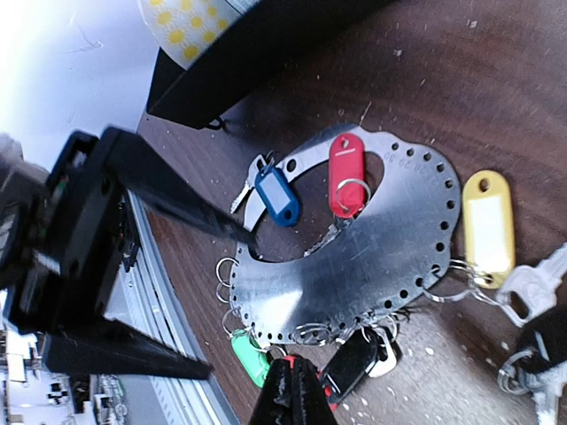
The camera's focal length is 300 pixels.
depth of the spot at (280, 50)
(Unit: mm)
approximately 169 millimetres
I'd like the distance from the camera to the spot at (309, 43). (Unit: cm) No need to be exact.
approximately 17 centimetres
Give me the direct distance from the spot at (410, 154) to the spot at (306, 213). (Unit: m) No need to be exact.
approximately 0.07 metres
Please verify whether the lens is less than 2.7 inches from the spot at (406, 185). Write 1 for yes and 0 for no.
0
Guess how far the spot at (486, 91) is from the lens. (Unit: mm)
approximately 112 millimetres
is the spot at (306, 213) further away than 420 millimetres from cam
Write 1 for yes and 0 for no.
0
